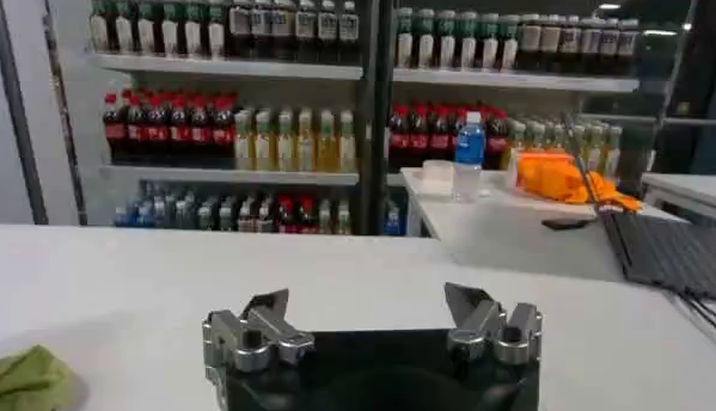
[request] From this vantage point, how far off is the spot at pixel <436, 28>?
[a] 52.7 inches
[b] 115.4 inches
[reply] a
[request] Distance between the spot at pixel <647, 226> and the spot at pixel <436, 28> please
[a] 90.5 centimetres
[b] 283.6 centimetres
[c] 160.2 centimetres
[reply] a
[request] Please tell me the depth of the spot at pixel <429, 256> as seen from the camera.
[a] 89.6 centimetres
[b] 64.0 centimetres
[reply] b
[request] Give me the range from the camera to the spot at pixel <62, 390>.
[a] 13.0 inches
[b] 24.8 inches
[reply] a
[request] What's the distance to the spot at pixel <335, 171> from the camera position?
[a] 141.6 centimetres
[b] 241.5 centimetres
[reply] a
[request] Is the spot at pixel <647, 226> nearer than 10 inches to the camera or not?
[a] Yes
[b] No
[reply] b
